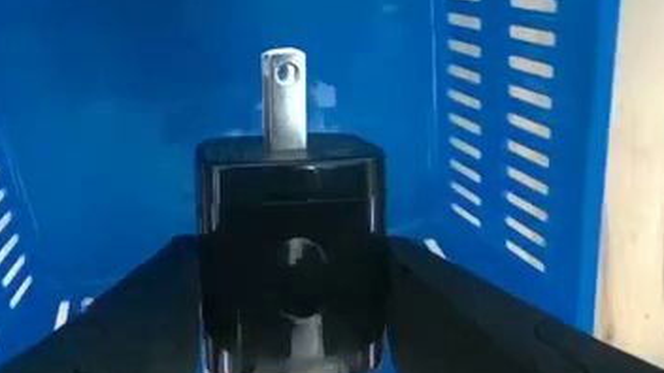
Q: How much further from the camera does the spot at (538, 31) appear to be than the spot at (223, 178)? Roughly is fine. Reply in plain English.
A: Around 2 inches, I think.
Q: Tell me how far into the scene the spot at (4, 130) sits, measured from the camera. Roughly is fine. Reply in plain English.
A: Approximately 6 inches.
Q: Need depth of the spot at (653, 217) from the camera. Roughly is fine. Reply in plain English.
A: Roughly 9 inches from the viewpoint.
